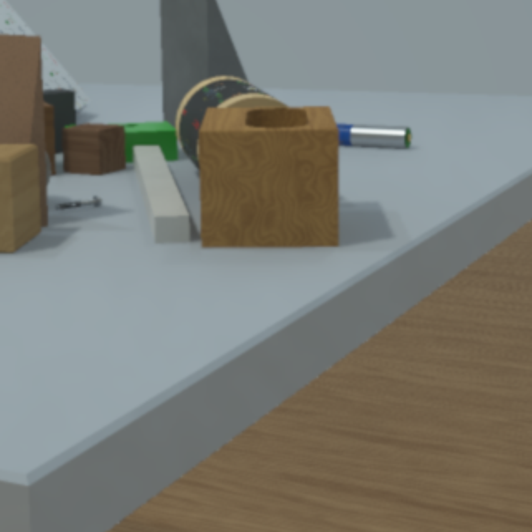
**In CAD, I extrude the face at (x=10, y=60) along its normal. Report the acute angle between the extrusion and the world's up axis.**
about 80°

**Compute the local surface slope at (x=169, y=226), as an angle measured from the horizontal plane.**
about 90°

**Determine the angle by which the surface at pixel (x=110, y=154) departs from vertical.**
about 0°

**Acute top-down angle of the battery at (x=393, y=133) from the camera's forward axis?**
about 65°

